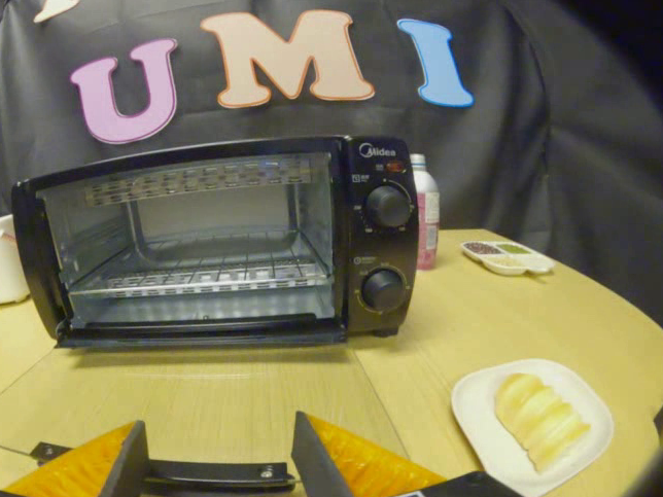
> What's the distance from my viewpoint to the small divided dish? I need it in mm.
It's 556 mm away.
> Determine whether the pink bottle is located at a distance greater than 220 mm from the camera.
Yes.
